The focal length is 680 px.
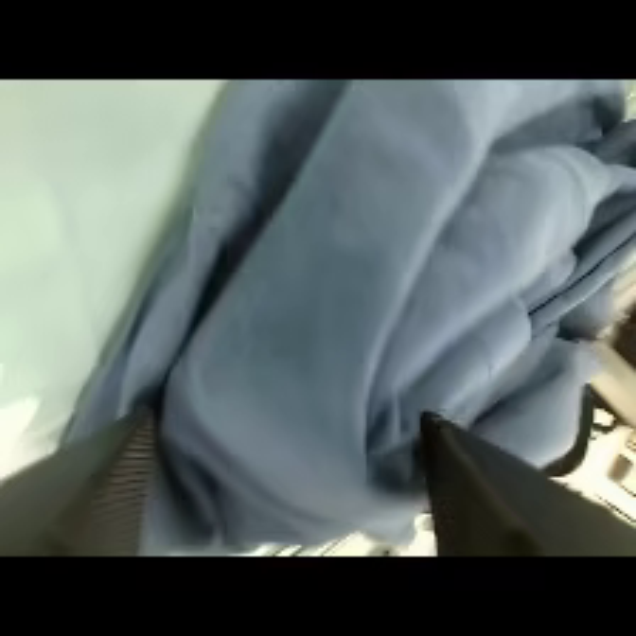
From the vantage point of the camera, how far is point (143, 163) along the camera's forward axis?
0.188 m

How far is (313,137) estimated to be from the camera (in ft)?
0.750

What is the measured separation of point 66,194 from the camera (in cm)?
17.7

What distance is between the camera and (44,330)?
194 mm

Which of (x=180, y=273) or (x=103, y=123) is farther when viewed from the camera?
(x=180, y=273)

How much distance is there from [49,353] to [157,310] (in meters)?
0.037

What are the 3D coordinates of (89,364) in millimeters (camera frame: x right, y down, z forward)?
(-64, 11, 212)

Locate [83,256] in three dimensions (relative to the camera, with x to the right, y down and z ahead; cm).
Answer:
(-5.9, -2.0, 19.1)

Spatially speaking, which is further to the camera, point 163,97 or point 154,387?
point 154,387

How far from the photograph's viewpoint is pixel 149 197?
19.6 cm

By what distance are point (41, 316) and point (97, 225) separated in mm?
30

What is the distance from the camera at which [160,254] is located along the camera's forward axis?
0.686 ft

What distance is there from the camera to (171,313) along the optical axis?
0.225 m

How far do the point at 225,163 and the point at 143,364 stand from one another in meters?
0.072

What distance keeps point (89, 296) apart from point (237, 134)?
0.214 ft

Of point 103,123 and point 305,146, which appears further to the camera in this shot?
point 305,146

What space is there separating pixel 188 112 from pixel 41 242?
0.178 ft

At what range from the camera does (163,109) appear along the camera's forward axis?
0.184 meters

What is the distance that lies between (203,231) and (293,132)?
44 mm

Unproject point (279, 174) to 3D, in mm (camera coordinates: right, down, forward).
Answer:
(-5, -51, 227)

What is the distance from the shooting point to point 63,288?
191 millimetres
